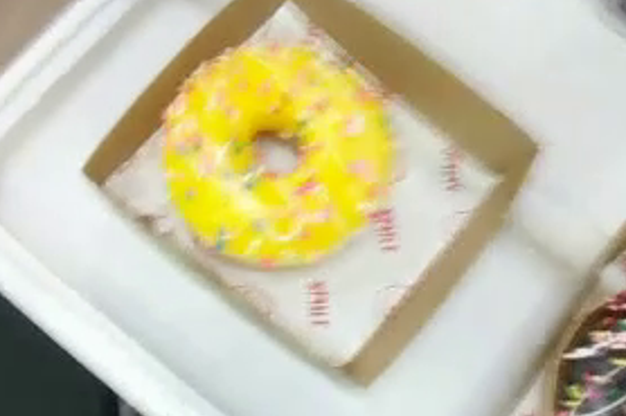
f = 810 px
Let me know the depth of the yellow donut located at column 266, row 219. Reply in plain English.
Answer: The yellow donut located at column 266, row 219 has a depth from the camera of 30.6 centimeters.
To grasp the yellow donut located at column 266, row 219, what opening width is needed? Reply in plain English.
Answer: Width-wise, the yellow donut located at column 266, row 219 comes in at 8.9 centimeters.
